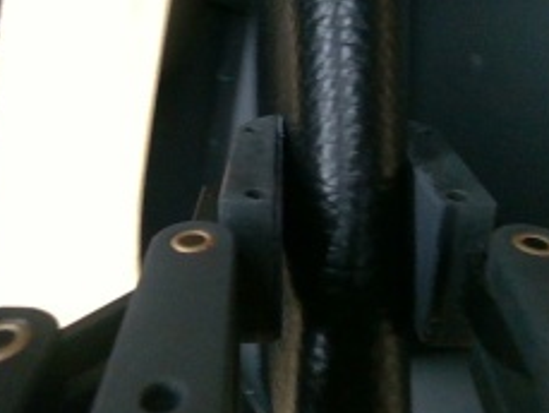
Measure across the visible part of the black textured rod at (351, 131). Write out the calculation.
Actual span ≈ 2.0 cm
Edges: (288, 133), (401, 130)
Span in pixels = √((401 - 288)² + (133 - 130)²) = 113 px
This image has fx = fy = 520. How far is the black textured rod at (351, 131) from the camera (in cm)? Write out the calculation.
Distance = focal length · actual span / span in pixels = 520 · 2.0 / 113 = 9.2 cm
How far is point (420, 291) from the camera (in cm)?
8.2
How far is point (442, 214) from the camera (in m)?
0.076
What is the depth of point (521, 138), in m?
0.132
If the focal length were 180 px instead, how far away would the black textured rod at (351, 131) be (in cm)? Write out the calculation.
Distance = focal length · actual span / span in pixels = 180 · 2.0 / 113 = 3.2 cm
